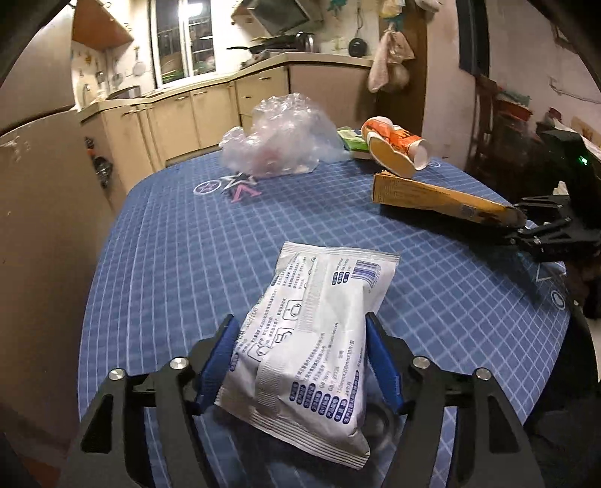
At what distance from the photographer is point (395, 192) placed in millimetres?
206

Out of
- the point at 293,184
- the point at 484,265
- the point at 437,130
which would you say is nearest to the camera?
the point at 484,265

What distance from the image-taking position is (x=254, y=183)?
0.290 meters

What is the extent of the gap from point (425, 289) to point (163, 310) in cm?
20.2

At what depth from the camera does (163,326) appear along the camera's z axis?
0.142 metres

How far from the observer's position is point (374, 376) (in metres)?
0.113

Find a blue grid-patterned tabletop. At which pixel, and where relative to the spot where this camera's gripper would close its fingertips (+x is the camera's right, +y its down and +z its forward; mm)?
[180, 263], offset (-108, -27, 58)

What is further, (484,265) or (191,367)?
(484,265)

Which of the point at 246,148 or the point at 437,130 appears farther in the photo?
the point at 437,130

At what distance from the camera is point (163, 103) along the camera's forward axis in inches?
62.17

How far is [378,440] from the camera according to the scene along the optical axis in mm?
86

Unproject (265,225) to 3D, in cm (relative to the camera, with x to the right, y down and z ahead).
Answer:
(-3.3, -2.9, 22.1)

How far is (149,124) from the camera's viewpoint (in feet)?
4.403

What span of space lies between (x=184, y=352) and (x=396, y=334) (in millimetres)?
139

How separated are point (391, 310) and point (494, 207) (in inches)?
5.87

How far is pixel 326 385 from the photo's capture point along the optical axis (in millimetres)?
78

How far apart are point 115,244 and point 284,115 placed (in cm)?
25.8

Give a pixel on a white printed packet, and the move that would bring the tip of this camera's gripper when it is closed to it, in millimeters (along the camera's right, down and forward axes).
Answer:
(311, 337), offset (5, 1, -34)

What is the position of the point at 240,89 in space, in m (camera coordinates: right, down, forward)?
(-0.462, -1.298, 1.422)
